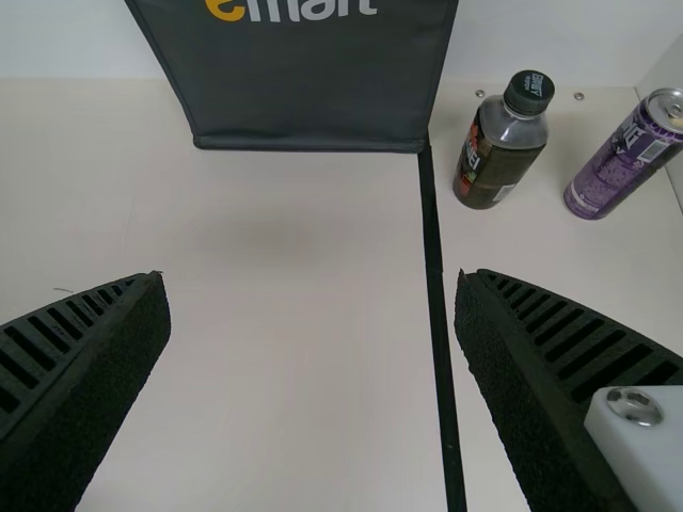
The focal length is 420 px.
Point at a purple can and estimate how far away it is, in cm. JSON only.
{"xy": [648, 139], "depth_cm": 38.7}
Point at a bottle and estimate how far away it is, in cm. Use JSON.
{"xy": [506, 139], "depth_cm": 40.1}
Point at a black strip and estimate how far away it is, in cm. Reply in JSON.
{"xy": [454, 493], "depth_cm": 38.0}
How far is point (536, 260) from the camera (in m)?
0.486
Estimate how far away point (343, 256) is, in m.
0.482
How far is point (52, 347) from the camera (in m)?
0.078
